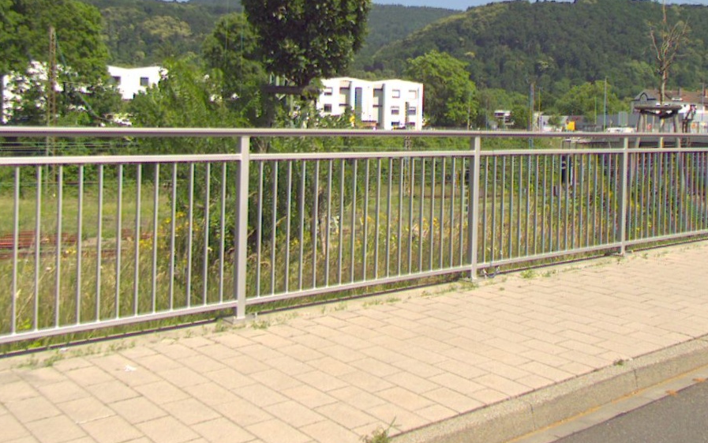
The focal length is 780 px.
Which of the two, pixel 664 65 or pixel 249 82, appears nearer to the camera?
pixel 249 82

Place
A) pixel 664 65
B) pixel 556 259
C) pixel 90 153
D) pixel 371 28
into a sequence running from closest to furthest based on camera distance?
pixel 90 153 → pixel 371 28 → pixel 556 259 → pixel 664 65

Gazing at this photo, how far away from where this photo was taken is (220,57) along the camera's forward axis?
8.51m

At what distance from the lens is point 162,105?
285 inches

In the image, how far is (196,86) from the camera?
29.2 feet

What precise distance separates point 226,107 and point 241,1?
3.78ft

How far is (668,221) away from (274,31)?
632 cm

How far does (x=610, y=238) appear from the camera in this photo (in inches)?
348

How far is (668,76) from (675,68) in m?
0.23

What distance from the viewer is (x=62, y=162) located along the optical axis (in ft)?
15.2

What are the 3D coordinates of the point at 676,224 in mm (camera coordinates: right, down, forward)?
(4191, 28, 10353)

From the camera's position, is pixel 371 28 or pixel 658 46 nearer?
pixel 371 28

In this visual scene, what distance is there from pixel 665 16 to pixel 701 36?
108 centimetres

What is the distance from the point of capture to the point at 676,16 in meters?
12.3

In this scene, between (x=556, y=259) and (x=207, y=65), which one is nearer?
(x=207, y=65)

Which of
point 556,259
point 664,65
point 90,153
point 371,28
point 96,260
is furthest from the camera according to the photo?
point 664,65

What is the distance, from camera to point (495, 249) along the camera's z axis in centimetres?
798

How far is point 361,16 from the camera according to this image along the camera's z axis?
820 cm

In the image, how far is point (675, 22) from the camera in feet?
40.9

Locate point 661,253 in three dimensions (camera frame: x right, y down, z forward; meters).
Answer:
(3.36, 0.32, 8.77)

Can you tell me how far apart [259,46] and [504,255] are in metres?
3.60

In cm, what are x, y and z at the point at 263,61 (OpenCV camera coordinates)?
(-95, -160, 803)

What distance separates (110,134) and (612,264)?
5.21 meters
